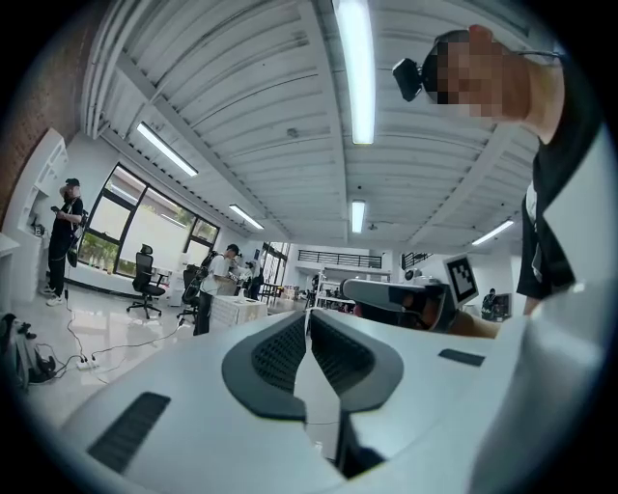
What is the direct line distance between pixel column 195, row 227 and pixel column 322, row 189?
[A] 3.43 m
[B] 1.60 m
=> A
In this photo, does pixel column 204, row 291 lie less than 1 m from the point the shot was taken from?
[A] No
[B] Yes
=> A
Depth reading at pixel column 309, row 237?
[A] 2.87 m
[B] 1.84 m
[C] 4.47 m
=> C
